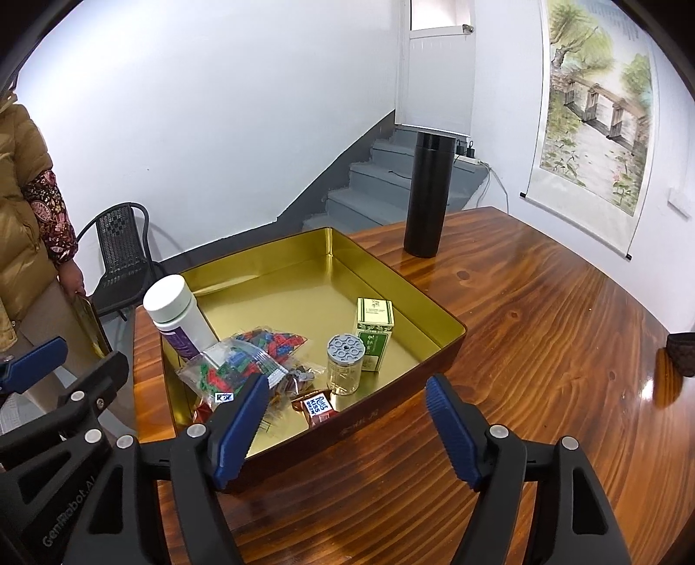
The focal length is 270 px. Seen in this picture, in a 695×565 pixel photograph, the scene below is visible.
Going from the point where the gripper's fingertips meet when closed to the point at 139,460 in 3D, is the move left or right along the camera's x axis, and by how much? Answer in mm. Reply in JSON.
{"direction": "left", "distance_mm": 64}

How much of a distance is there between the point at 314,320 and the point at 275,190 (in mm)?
1618

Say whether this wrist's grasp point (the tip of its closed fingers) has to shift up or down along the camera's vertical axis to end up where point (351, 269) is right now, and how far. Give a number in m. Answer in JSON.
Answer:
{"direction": "up", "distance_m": 0.090}

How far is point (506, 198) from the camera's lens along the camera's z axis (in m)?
1.36

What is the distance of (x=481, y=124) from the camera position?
4.181 ft

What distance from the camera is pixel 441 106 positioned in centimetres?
145.5

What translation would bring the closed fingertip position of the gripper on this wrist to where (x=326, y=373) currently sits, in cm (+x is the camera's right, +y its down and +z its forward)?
(-2.0, 3.0, 13.1)

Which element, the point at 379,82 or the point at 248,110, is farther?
the point at 379,82

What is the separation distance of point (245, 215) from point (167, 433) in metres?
1.68

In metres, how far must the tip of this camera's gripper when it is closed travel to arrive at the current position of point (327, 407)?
0.09

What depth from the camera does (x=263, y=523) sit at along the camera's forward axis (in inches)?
5.84

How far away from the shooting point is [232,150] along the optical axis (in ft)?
4.32

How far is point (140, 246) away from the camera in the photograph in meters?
1.11

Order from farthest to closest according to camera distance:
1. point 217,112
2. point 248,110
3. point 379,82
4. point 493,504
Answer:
point 379,82, point 248,110, point 217,112, point 493,504

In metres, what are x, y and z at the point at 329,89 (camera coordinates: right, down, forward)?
(-0.111, -1.489, 1.403)

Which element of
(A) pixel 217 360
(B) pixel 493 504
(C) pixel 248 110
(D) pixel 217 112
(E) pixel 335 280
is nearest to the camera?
(B) pixel 493 504

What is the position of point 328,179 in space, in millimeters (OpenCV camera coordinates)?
(-130, -946, 1850)

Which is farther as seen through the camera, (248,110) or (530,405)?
(248,110)

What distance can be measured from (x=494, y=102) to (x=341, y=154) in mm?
1178

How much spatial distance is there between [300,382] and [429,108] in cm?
213.6

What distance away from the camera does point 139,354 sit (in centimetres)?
26.6

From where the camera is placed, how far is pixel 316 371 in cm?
25.1

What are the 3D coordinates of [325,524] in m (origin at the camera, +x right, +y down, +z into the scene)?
(-0.015, 0.166, 0.152)

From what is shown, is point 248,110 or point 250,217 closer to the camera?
point 248,110

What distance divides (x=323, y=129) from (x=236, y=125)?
63.0 centimetres

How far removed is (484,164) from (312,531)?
184.2 cm

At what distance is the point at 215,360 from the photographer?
0.731 ft
